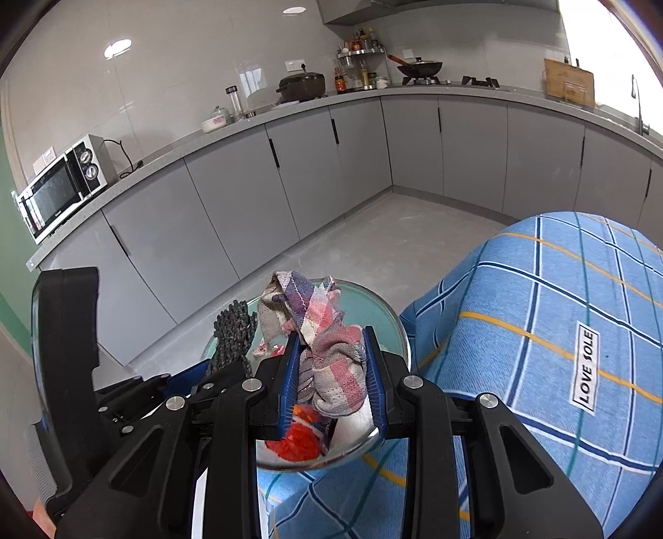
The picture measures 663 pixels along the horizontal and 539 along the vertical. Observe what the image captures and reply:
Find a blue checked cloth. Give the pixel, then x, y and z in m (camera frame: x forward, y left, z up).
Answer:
(538, 332), at (0.169, -0.190, -0.054)

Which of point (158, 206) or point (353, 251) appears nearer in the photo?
point (158, 206)

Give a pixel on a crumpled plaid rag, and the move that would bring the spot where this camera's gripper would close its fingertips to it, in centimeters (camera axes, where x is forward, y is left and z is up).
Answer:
(327, 353), offset (-2.6, 0.1, 0.3)

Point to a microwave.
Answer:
[62, 187]

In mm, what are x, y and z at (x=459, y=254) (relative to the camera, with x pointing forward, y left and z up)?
(1186, -668, 92)

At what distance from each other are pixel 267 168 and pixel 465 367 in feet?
3.740

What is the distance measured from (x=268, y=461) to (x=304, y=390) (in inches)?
4.57

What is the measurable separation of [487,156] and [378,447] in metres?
1.447

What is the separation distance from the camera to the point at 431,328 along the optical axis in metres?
0.326

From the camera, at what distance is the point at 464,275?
28.6 centimetres

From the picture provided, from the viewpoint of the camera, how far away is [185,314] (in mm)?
1083

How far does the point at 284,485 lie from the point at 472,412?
39.1 cm

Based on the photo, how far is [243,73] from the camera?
1.224 metres

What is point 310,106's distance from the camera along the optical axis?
1.075 meters

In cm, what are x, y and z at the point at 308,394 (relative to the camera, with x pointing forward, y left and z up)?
(10.4, 0.9, -5.4)

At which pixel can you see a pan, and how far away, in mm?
(420, 66), 1142 mm

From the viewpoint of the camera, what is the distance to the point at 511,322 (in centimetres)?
18.5

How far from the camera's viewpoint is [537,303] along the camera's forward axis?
191 mm

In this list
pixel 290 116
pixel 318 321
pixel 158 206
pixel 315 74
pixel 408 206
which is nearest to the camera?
pixel 318 321

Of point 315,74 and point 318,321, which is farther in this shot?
point 315,74

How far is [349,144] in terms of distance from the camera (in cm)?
135.1
